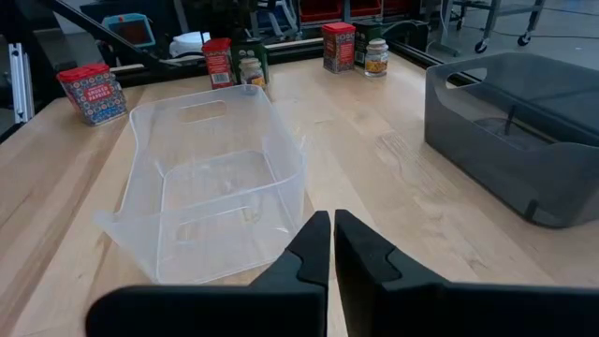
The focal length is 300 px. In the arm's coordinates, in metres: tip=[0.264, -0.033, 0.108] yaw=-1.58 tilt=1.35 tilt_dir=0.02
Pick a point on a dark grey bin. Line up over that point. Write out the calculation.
Dark grey bin: pixel (512, 124)
Where the gripper would land: below the image
Offset right in the image ≈ 0.244 m
Offset up in the image ≈ 0.266 m
Image right, in the arm's axes = (cos(yaw), sin(yaw)) = (cos(-1.58), sin(-1.58)) = (-0.009, -1.000)
Image up, in the arm's axes = (-sin(yaw), cos(yaw)) = (1.000, -0.009)
Move = offset right × image right + offset up × image up = 0.244 × (-0.009, -1.000) + 0.266 × (1.000, -0.009) = (0.264, -0.246) m
Goal = tip + move = (0.264, -0.033) + (0.264, -0.246) = (0.528, -0.279) m
Length of the move = √(0.264² + (-0.246)²) = 0.361 m
Lined up already (within 0.02 m)? 0.361 ≥ 0.02, so no
